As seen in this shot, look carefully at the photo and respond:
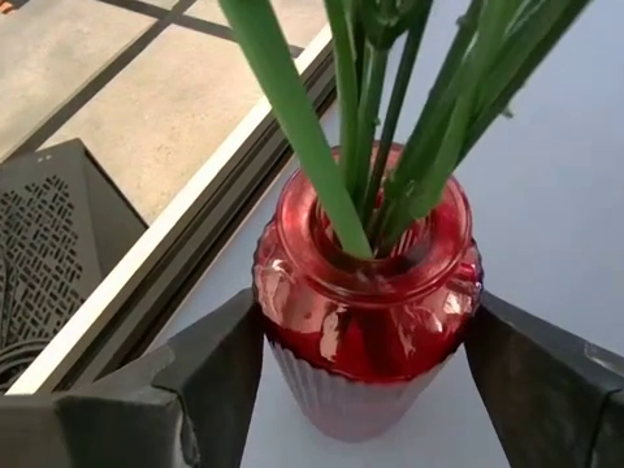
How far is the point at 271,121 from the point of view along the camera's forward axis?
0.256 m

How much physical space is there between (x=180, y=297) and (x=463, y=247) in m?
0.163

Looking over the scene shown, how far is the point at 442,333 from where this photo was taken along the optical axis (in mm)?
84

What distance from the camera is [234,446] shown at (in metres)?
0.081

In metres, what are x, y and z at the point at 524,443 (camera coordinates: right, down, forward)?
(0.039, 0.039, 0.076)

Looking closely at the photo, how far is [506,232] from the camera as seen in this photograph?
0.219m

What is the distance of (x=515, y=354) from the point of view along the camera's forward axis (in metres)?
0.078

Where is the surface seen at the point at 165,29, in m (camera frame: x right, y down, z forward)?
(-0.619, -0.867, 1.799)

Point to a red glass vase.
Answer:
(367,306)

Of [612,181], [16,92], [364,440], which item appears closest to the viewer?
[364,440]

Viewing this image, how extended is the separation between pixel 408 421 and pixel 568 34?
11.36 inches

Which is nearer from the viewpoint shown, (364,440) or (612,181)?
(364,440)

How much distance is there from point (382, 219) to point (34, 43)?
2265 mm

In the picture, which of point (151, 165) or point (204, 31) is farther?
point (204, 31)

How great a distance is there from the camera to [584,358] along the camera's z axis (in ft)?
0.219

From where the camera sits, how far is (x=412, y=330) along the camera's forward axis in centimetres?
8.2

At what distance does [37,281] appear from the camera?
55.9 cm

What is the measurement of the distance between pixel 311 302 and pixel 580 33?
12.76 inches
